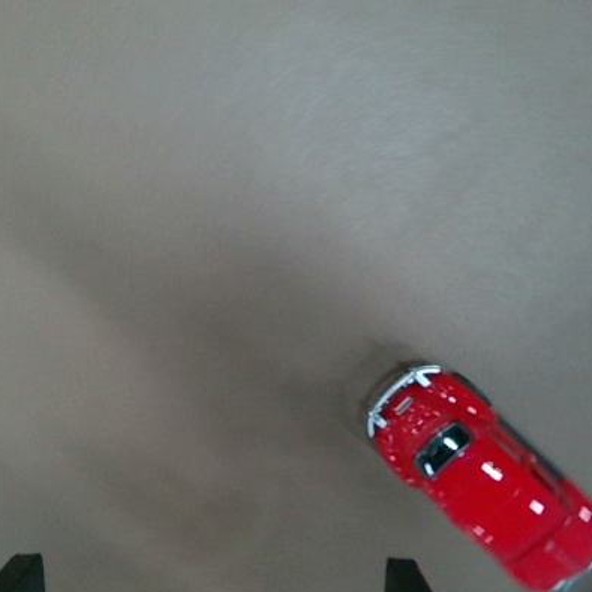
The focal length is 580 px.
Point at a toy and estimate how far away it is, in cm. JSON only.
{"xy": [436, 430], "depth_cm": 21.9}
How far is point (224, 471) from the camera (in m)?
0.26
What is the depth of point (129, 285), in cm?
24.6
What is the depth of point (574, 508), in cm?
22.5
